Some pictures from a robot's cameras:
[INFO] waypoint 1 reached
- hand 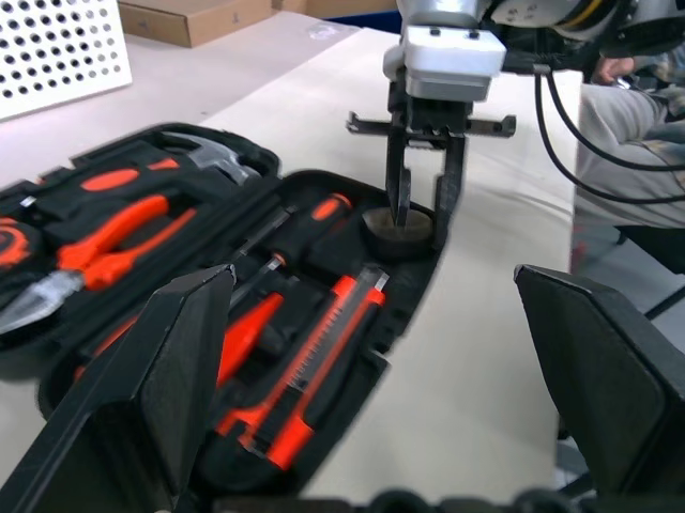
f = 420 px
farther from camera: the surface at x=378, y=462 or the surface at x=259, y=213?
surface at x=259, y=213

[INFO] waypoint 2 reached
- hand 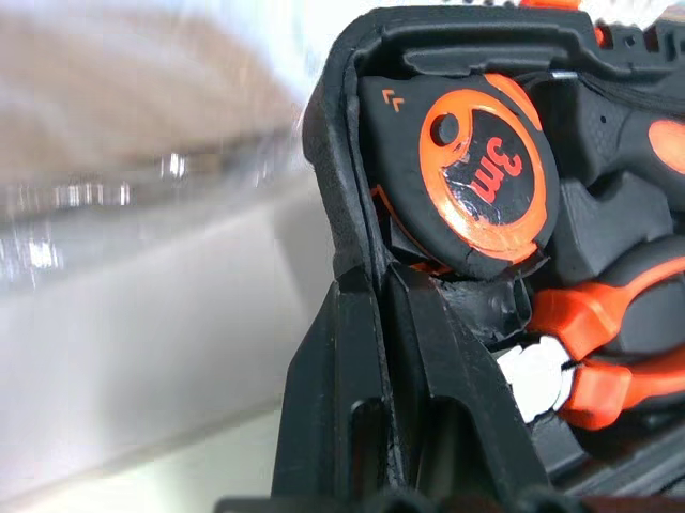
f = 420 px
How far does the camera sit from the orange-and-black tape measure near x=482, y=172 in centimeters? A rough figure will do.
10

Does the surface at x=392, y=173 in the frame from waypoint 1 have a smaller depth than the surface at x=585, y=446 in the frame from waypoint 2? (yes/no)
no

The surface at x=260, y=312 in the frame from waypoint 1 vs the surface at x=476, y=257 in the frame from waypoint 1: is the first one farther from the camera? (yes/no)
no

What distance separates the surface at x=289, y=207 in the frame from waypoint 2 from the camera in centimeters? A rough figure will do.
22

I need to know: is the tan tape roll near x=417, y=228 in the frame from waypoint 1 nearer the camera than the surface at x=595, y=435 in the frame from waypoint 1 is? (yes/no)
no

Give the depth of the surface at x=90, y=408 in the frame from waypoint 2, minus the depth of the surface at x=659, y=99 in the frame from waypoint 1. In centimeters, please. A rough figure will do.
-86

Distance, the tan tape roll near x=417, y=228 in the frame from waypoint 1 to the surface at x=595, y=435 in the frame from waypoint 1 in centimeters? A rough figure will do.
23

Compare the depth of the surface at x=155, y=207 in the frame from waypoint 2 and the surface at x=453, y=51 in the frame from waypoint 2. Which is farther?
surface at x=155, y=207 in the frame from waypoint 2

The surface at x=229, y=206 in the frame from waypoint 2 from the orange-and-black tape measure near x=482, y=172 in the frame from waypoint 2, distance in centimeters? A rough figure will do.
11

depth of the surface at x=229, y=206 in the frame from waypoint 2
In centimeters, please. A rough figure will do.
18

